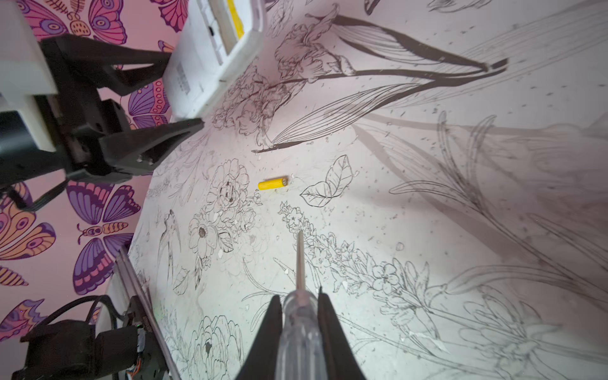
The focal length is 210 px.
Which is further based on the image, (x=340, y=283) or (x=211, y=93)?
(x=340, y=283)

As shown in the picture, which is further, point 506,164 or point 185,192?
point 185,192

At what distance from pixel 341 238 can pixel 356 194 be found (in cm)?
4.2

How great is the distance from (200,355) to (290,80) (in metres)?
0.38

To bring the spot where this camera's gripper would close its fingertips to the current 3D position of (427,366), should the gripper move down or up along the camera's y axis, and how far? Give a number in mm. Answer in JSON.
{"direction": "down", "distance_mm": 65}

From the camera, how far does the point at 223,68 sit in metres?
0.14

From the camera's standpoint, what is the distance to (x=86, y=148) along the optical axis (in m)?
0.17

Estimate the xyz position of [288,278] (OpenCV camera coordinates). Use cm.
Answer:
(-1.1, 9.5, 23.1)

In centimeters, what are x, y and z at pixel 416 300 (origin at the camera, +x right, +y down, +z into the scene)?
(8.6, 7.9, 15.6)

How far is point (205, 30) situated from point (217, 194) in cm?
24.7

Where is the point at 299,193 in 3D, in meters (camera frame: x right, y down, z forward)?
(0.001, 0.010, 0.244)

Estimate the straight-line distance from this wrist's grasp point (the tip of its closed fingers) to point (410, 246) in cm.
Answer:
11.3

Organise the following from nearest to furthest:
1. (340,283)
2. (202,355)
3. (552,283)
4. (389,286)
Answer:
1. (552,283)
2. (389,286)
3. (340,283)
4. (202,355)

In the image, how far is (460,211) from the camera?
0.15 metres

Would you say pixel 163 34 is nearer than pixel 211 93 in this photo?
No

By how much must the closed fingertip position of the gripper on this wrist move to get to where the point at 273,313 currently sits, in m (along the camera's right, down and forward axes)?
(-0.008, -0.008, -0.018)

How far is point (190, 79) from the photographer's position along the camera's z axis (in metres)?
0.18

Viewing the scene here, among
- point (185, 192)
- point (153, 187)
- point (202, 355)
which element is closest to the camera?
point (202, 355)

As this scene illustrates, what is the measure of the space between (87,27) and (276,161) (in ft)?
1.88

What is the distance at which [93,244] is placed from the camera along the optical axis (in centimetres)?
57.0

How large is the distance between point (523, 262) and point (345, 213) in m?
0.12

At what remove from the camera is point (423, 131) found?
0.580 ft

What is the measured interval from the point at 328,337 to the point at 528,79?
197 mm

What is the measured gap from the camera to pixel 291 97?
288mm

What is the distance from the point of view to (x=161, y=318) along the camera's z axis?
386 millimetres

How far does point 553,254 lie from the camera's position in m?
0.12

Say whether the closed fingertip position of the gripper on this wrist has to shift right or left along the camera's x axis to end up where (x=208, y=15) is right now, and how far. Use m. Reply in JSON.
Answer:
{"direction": "left", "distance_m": 0.059}
